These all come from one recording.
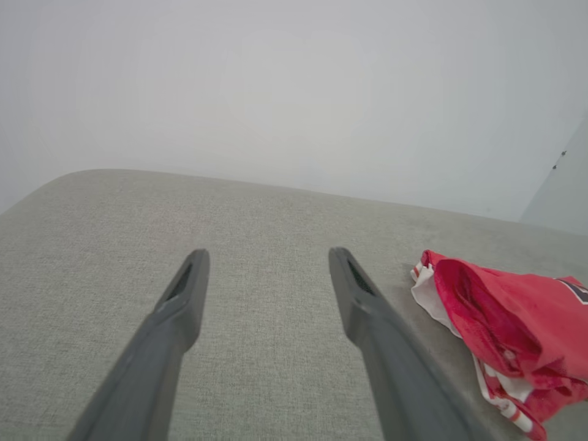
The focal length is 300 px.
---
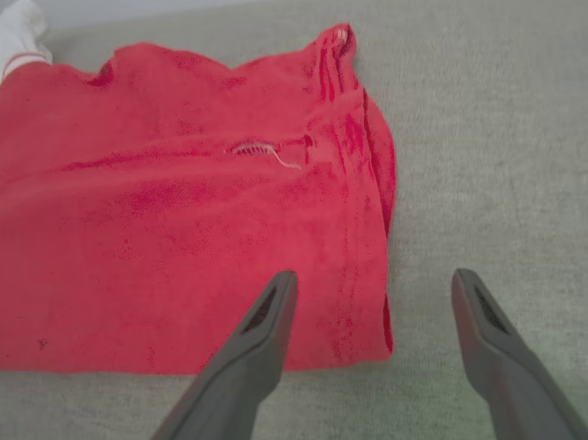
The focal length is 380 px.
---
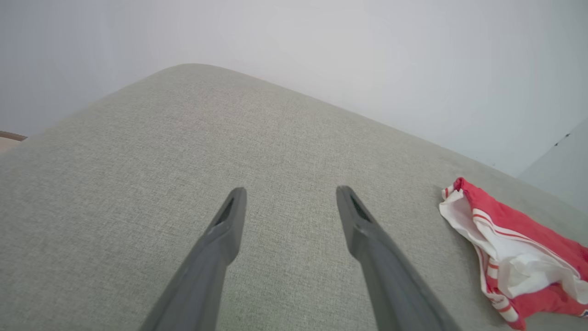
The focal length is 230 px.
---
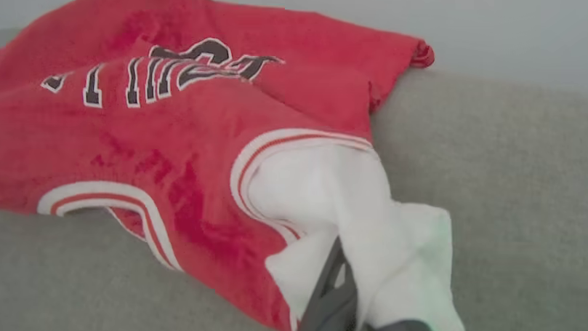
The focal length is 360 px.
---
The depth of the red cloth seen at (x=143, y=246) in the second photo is 20.8 cm.
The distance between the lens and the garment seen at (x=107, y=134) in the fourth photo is 27.1 cm.
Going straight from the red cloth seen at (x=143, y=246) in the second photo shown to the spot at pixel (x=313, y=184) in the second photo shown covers 9.2 cm.
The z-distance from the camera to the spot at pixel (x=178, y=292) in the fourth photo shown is 22.5 cm.
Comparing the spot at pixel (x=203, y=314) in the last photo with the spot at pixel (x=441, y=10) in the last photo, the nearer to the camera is the spot at pixel (x=203, y=314) in the last photo.
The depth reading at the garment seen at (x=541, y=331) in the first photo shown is 21.1 cm.
